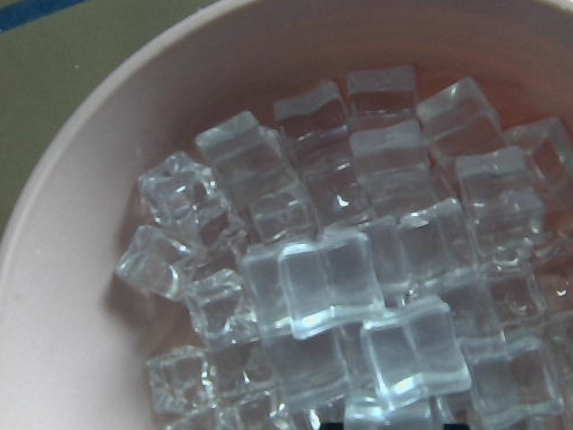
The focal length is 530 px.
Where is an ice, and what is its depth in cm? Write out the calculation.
Position in the image: (414, 358)
Edge pixels: (401, 309), (427, 397)
Size in the image = sqrt((427 - 401)^2 + (397 - 309)^2) = 92 px
Physical size: about 2.5 cm
Depth = focal length * physical size / size in the image = 530 * 2.5 / 92 = 14.4 cm
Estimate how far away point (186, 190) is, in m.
0.168
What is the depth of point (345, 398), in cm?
16.4
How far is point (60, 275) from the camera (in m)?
0.149
